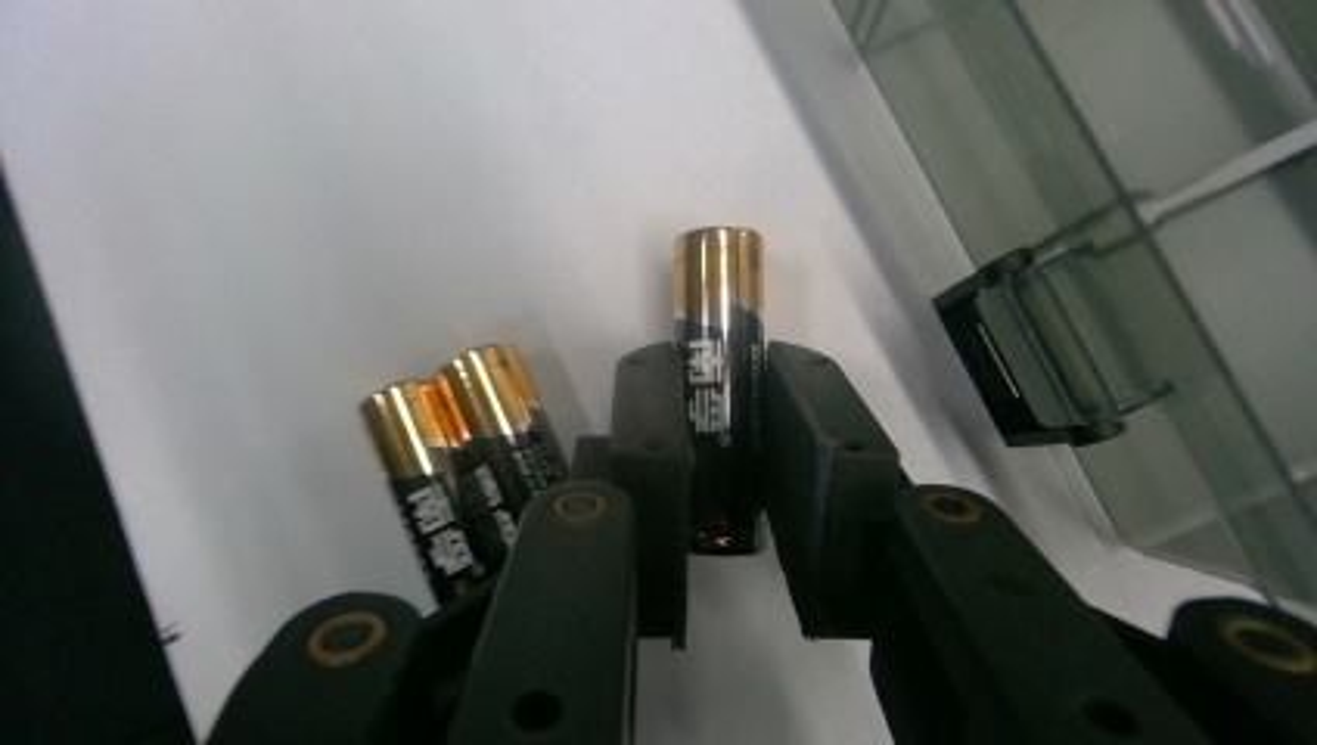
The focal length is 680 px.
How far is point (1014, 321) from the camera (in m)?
0.090
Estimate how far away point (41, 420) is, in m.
0.123
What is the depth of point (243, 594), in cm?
11.8
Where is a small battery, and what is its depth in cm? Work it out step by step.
Pixel: (719, 252)
Endpoints: (719, 228), (719, 554)
Apparent span = 554 - 228 = 326 px
Physical span: about 4.3 cm
Distance = focal length * physical span / apparent span = 680 * 4.3 / 326 = 9.0 cm
